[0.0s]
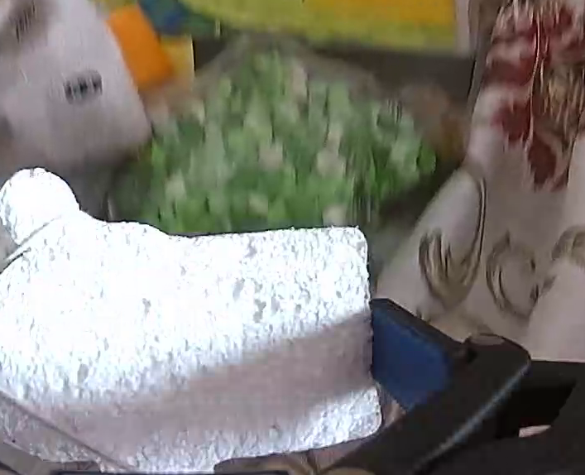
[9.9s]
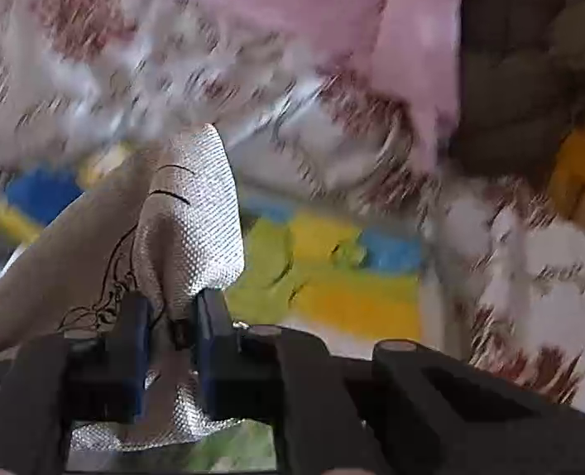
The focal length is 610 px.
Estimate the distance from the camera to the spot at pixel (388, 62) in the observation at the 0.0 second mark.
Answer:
Maybe 332 mm.
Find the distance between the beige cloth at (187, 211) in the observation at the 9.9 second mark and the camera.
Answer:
Roughly 147 mm from the viewpoint.
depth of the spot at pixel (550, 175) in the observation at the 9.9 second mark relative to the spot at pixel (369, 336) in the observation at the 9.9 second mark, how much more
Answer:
By about 298 mm.
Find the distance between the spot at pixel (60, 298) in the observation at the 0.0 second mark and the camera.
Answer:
108 mm from the camera.
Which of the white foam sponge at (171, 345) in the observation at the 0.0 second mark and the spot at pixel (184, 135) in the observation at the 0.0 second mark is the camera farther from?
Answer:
Probably the spot at pixel (184, 135) in the observation at the 0.0 second mark.
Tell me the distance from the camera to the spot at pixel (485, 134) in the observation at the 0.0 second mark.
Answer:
289 mm.
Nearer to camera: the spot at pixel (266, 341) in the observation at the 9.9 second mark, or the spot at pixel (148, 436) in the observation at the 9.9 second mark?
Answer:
Going with the spot at pixel (266, 341) in the observation at the 9.9 second mark.
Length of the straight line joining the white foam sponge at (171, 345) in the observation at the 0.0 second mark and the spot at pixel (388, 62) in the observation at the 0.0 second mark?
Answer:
Straight line: 262 mm.
